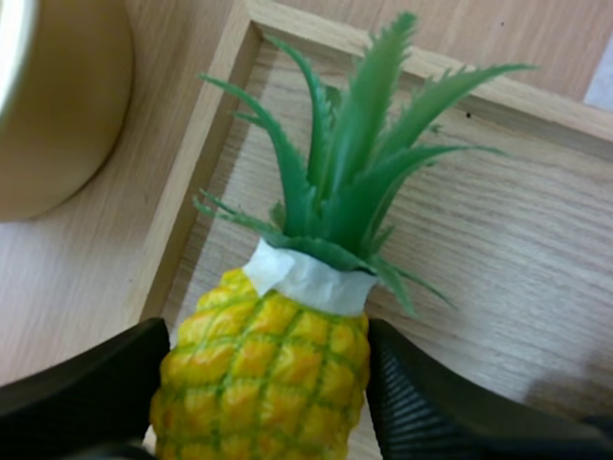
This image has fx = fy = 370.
Question: Is the pineapple @ 268,375 or the point at 150,302 the nearer one?
Answer: the pineapple @ 268,375

Question: How far from the camera would you say the point at 447,235 is?
Answer: about 13.0 centimeters

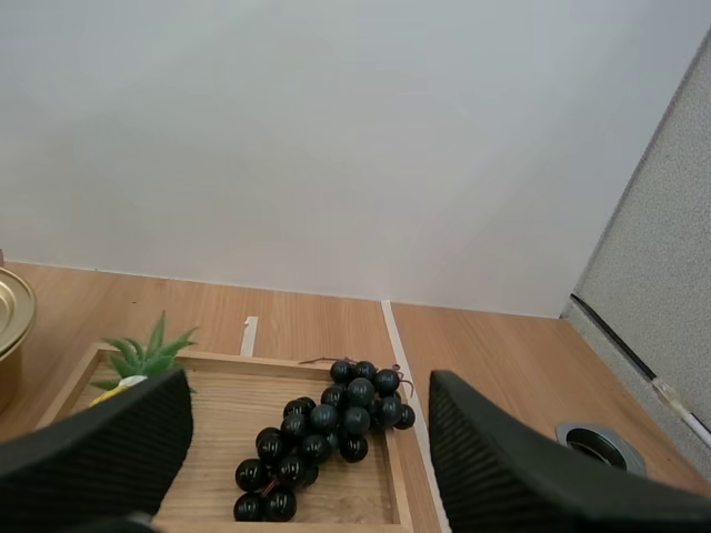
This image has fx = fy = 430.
Question: Is the point at 431,147 or the wooden tray @ 216,390 the nearer one?
Answer: the wooden tray @ 216,390

Question: How far from the camera would you say the point at 190,311 is?
Answer: about 47.4 centimeters

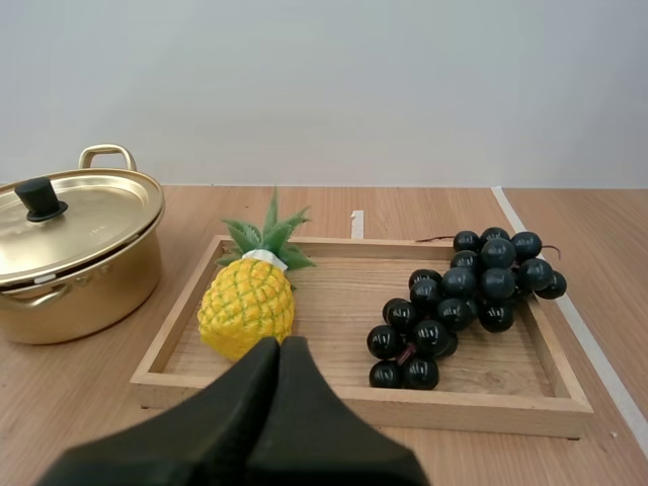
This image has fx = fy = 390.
Question: Is the point at 361,131 or the pineapple @ 248,304 the nearer one?
Answer: the pineapple @ 248,304

Question: How far from the camera would you say the point at 356,176 is?
Answer: about 48.1 centimeters

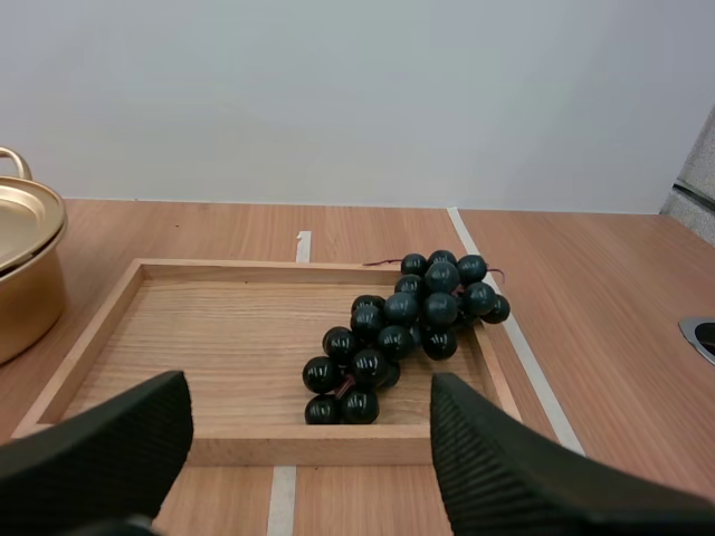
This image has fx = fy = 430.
Question: Is the point at 660,265 or the tray @ 169,324 the nearer one?
Answer: the tray @ 169,324

Question: How far from the camera would you say the point at 531,93 is?
Answer: about 43.2 centimeters

